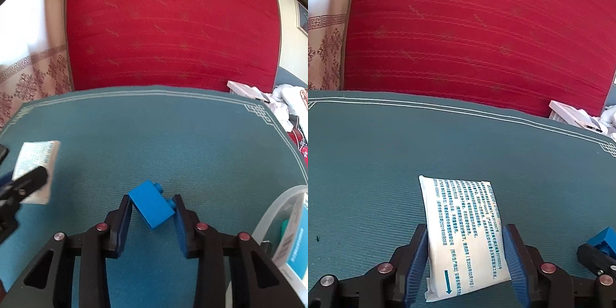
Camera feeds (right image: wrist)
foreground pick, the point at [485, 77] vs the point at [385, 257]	point at [385, 257]
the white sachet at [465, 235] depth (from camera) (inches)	4
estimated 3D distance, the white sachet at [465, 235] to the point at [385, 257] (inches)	3
